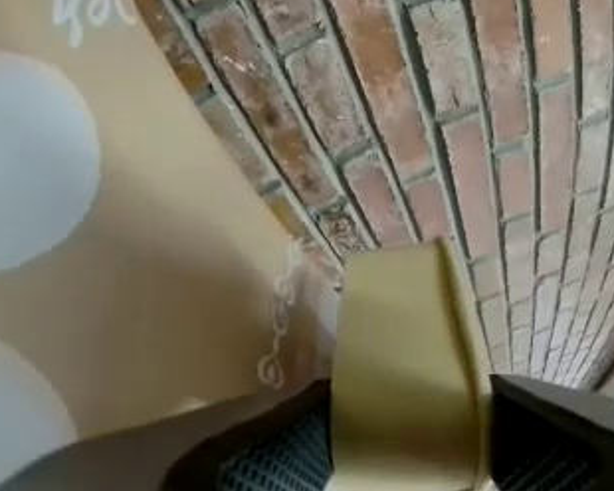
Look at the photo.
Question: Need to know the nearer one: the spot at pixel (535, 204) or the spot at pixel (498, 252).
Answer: the spot at pixel (535, 204)

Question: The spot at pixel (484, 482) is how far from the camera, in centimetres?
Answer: 6.3 cm

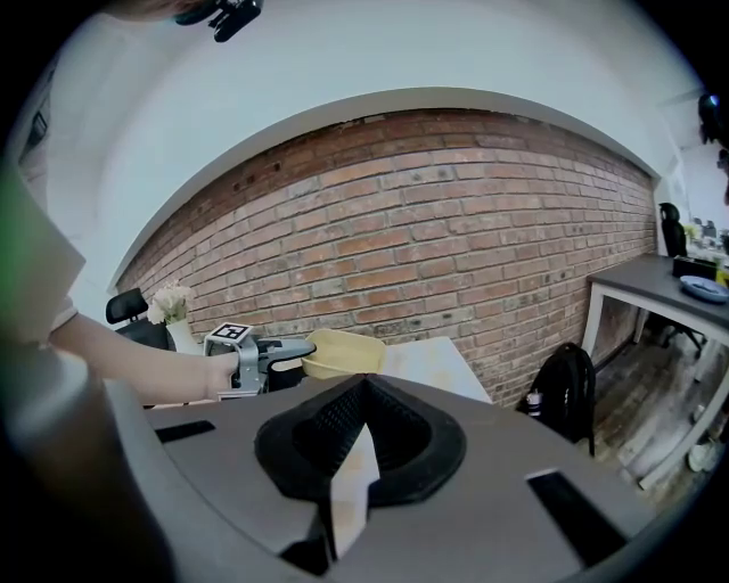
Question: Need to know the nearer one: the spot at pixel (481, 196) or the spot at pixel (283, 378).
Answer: the spot at pixel (283, 378)

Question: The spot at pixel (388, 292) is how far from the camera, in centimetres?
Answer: 56.3 cm

